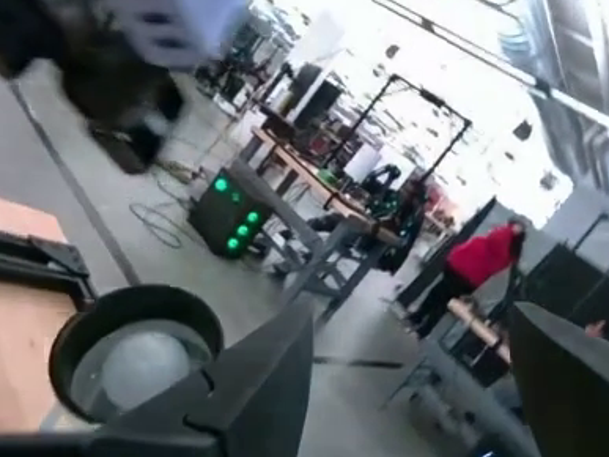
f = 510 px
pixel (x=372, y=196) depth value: 359.9 centimeters
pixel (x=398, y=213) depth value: 371.5 centimeters
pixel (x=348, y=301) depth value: 457.7 centimeters
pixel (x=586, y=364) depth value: 7.1 centimeters
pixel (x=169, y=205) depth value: 378.7 centimeters
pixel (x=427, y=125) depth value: 418.6 centimeters
